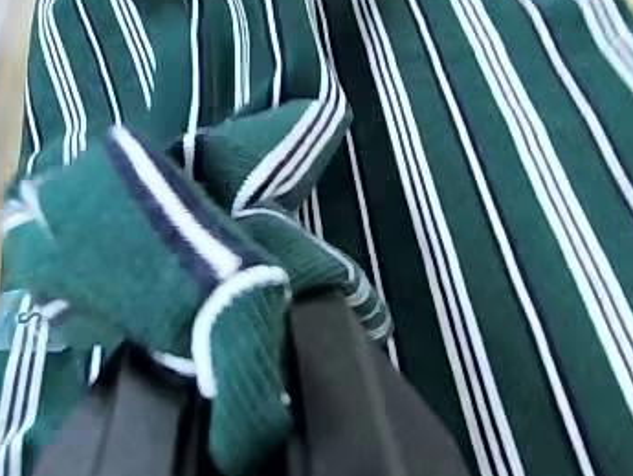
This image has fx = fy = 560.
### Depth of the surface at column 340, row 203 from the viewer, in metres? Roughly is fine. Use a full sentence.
Along the camera's viewing axis, the surface at column 340, row 203 is 0.19 m out.

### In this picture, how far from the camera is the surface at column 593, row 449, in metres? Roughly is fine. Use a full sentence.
The camera is separated from the surface at column 593, row 449 by 0.14 m.

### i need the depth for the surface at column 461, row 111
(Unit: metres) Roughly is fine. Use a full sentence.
From the lens, the surface at column 461, row 111 is about 0.20 m away.

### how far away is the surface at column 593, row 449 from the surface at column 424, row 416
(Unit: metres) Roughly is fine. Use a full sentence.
The direct distance between the surface at column 424, row 416 and the surface at column 593, row 449 works out to 0.10 m.

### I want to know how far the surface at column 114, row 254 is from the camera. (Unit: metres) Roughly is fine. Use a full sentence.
In camera coordinates, the surface at column 114, row 254 has a depth of 0.07 m.

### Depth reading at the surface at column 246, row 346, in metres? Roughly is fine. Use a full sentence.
The surface at column 246, row 346 is at a depth of 0.06 m.

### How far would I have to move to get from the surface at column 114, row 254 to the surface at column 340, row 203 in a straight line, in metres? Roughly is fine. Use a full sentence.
distance from the surface at column 114, row 254 to the surface at column 340, row 203 is roughly 0.12 m

